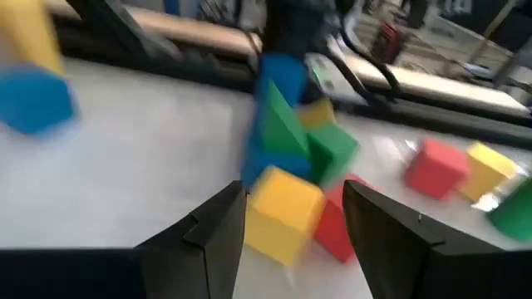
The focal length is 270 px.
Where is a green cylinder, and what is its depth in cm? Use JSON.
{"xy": [510, 217], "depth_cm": 18.4}
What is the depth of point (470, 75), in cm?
324.3
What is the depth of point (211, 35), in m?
0.351
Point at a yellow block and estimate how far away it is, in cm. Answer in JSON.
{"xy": [27, 29], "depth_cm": 17.4}
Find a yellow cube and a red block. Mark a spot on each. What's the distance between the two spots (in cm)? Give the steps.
Yellow cube: pixel (492, 169), depth ≈ 19.6 cm
Red block: pixel (438, 169), depth ≈ 19.1 cm
Difference in the image plane ≈ 4.3 cm
Depth difference = 19.6 - 19.1 = 0.5 cm
Distance = √(difference in the image plane² + depth difference²) = √(4.3² + 0.5²) = 4.3 cm
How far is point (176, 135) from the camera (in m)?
0.192
